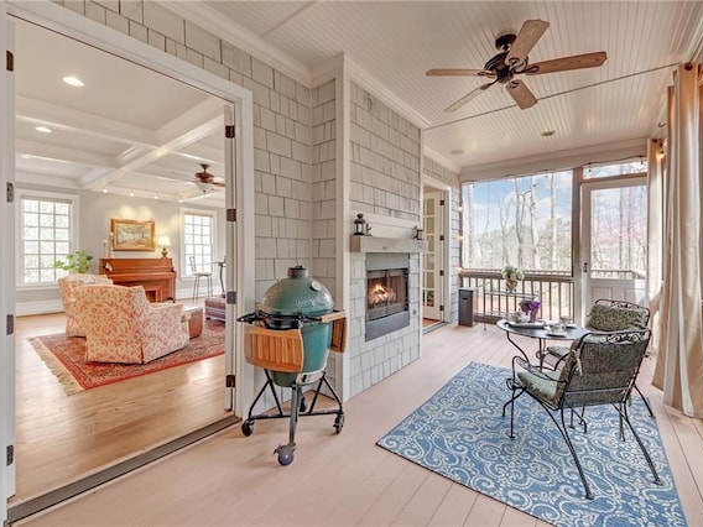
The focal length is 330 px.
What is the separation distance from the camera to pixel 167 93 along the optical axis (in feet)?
11.4

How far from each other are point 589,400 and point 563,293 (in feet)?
12.9

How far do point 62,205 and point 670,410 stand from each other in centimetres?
1024

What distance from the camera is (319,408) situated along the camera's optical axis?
2.78 m

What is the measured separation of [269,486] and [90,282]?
16.2 feet

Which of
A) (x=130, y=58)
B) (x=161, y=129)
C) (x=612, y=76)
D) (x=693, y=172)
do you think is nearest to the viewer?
(x=130, y=58)

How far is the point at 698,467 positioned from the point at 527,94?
282 cm

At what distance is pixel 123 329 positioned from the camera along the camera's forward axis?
12.5 feet

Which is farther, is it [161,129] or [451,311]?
[451,311]

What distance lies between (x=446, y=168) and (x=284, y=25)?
4.08 metres

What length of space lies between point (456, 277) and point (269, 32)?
16.0 ft

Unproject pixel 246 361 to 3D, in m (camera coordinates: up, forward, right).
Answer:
(-0.73, 2.44, -0.77)

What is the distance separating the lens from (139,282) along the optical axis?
786 centimetres

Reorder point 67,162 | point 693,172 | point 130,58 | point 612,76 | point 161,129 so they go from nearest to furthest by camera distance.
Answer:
point 130,58, point 693,172, point 612,76, point 161,129, point 67,162

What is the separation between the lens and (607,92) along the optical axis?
3.32 meters

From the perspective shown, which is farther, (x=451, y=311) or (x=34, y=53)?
(x=451, y=311)

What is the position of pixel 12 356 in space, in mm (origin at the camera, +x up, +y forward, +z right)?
(-478, 1726, -1721)

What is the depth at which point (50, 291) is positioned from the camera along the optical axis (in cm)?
706

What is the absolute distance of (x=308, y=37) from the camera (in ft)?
8.51

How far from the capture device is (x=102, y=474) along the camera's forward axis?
194 centimetres

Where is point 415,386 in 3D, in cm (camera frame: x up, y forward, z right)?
(-123, 322, 64)

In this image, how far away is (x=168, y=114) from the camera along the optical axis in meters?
4.00

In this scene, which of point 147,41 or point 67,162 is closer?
point 147,41
